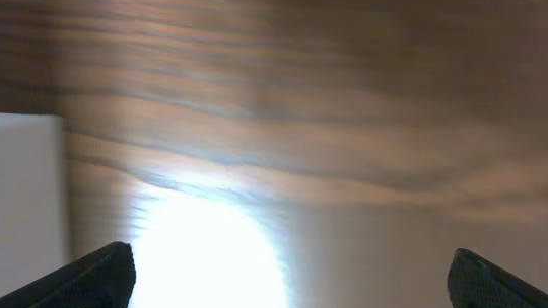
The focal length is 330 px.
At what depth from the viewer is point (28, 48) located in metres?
0.170

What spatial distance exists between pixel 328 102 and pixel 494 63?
0.290ft

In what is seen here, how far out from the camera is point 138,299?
196mm

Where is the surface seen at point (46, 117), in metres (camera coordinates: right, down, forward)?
(-0.120, -0.020, 0.176)

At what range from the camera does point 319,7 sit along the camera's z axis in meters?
0.163

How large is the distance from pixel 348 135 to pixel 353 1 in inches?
2.65

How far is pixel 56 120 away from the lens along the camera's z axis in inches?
6.97

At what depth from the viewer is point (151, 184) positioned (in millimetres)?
183

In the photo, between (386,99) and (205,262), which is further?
(205,262)

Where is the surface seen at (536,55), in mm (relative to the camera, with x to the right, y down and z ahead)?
(136, -51, 163)

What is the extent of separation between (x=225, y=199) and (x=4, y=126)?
12.3 centimetres

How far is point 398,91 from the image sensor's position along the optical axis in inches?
6.65

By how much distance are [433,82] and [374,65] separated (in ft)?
0.106

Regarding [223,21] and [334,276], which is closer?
[223,21]

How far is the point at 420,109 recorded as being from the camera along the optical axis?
170 mm

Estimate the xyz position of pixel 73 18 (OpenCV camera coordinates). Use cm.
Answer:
(-10.0, -6.8, 16.7)

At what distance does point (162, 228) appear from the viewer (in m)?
0.187

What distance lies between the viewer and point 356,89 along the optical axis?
0.169 m

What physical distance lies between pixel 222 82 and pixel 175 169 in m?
0.054

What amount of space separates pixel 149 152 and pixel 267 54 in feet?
0.267

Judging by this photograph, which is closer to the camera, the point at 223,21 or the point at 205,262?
the point at 223,21
